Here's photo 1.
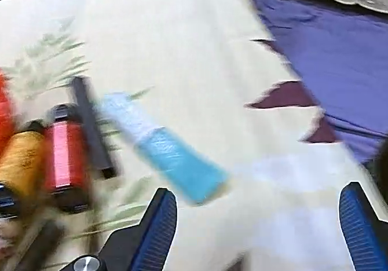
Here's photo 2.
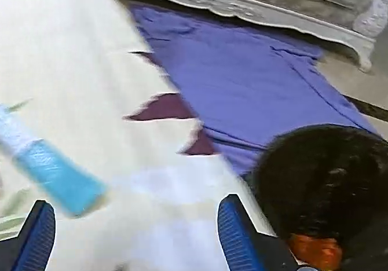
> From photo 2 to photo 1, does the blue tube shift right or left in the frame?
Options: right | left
right
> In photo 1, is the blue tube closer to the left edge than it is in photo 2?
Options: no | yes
no
